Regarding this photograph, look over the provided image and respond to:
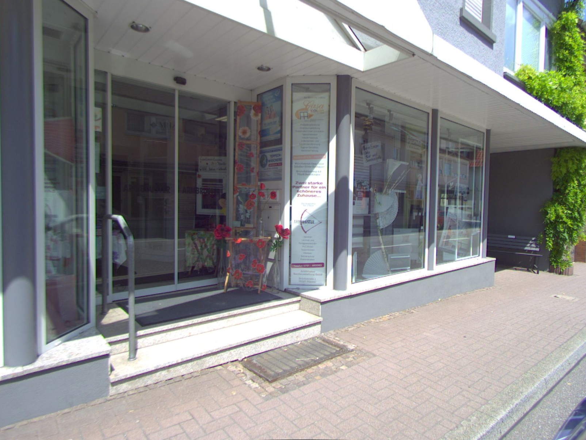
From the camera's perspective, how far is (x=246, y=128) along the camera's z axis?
4625 mm

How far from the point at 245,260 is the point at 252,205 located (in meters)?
0.67

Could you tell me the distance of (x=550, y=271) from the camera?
865 cm

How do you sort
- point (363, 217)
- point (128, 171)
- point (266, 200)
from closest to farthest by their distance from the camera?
point (266, 200) < point (363, 217) < point (128, 171)

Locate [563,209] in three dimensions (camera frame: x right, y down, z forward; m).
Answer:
(6.50, -0.23, 8.52)

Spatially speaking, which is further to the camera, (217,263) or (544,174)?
(544,174)

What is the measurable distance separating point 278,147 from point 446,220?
3949 mm

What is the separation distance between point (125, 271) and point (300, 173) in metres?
2.98

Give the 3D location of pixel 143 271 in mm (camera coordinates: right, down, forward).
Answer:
(-2145, 707, 5310)

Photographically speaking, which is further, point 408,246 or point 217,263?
point 408,246

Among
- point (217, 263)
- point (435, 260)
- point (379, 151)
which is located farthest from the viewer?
point (435, 260)

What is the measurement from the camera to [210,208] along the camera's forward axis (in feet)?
18.0

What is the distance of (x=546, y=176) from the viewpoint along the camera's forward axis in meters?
8.93

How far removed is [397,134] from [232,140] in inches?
110

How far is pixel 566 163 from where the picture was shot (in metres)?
8.56

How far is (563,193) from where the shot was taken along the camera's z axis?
28.7 ft

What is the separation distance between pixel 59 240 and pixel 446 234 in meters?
6.10

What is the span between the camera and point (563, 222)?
8.66 meters

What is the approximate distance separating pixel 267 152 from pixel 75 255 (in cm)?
240

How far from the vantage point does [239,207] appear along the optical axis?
4743 mm

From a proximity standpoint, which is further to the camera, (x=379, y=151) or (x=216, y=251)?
(x=379, y=151)

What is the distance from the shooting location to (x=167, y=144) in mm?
6114

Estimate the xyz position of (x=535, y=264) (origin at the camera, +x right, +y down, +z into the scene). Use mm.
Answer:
(6239, 1114, 9162)
